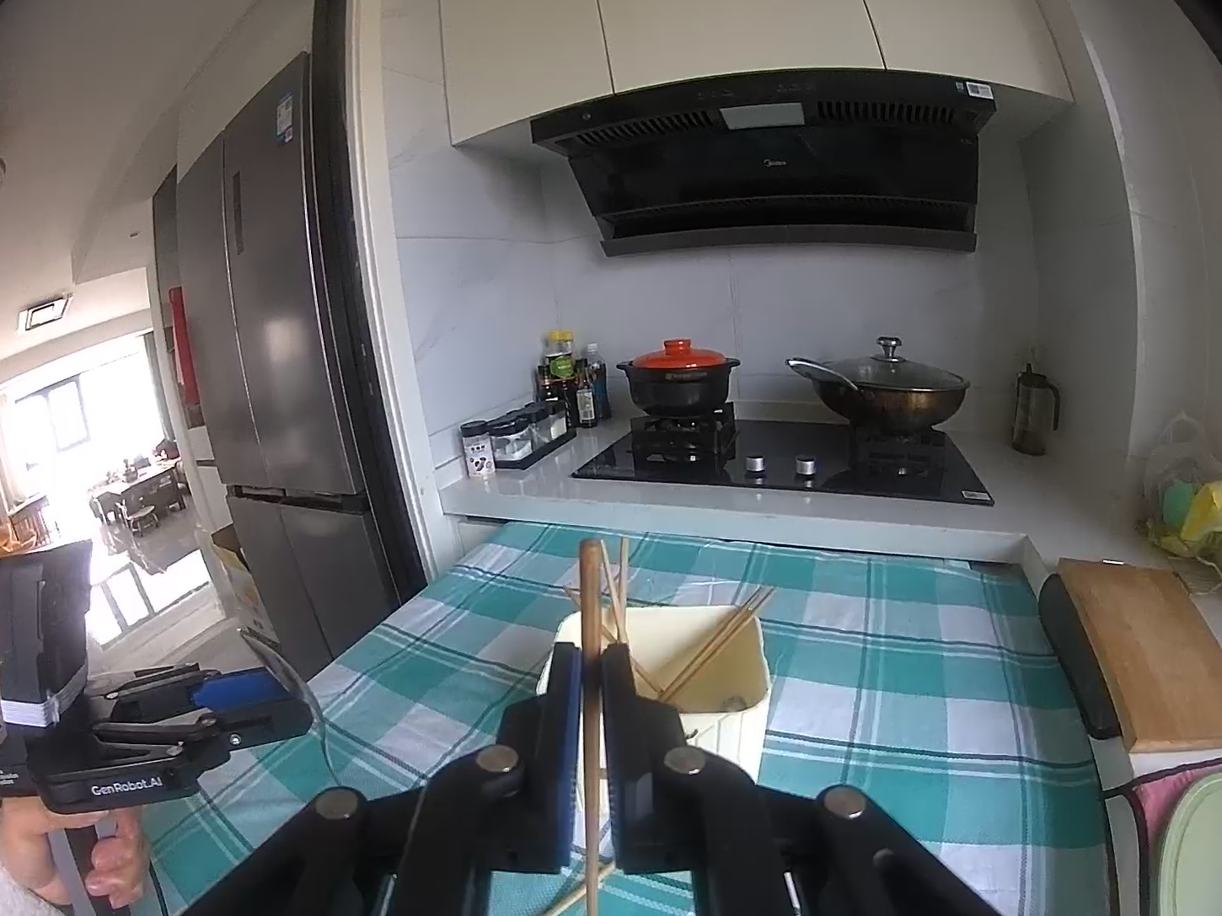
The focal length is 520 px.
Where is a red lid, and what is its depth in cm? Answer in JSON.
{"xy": [678, 353], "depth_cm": 97.8}
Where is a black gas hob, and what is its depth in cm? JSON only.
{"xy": [730, 452], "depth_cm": 99.6}
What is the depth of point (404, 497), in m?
0.962
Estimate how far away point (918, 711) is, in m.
0.407
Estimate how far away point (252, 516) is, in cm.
138.0
